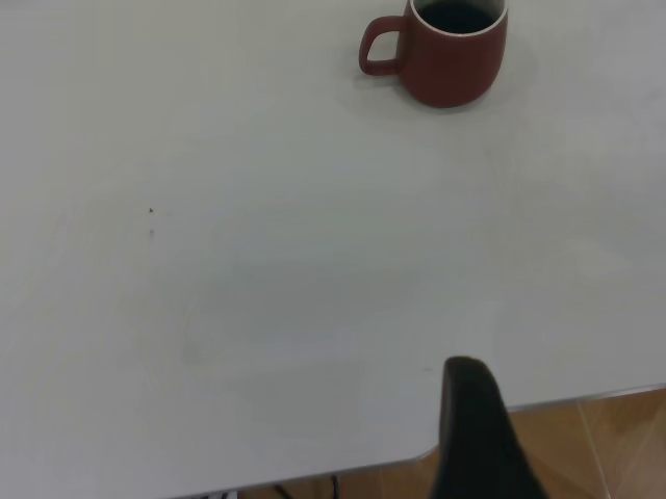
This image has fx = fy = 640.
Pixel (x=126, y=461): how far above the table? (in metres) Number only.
0.000
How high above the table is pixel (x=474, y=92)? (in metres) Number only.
0.021
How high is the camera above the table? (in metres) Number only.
0.470
